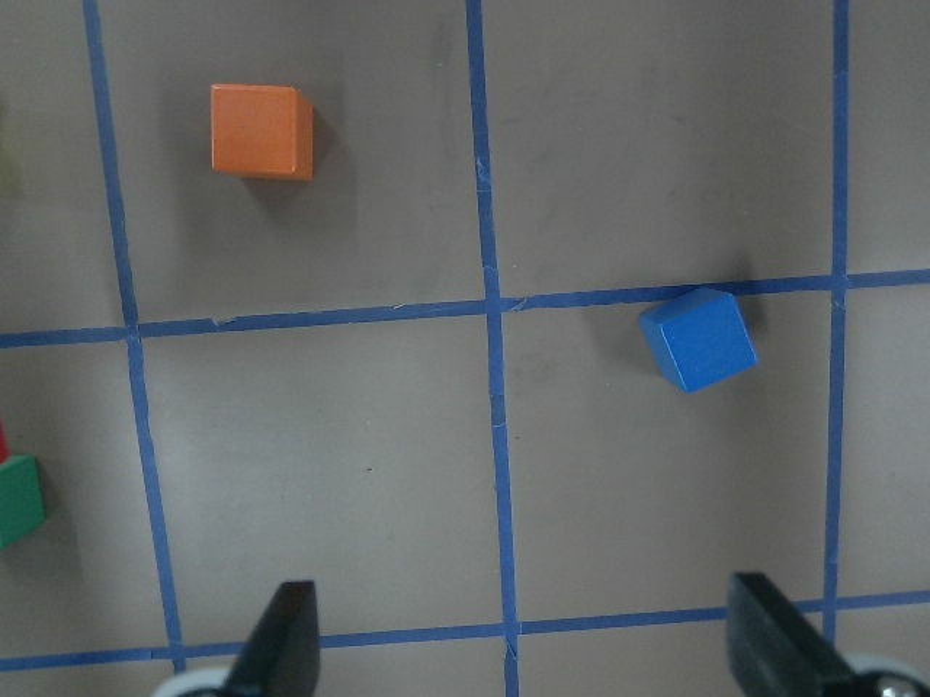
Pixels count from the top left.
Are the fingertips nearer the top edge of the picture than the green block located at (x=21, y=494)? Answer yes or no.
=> no
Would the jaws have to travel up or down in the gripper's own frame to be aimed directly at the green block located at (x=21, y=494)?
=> down
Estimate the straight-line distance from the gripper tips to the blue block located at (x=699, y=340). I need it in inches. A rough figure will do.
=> 11 inches
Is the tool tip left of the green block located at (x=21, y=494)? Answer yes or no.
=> no
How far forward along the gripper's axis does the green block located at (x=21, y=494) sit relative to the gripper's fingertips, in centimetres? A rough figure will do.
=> 29 centimetres
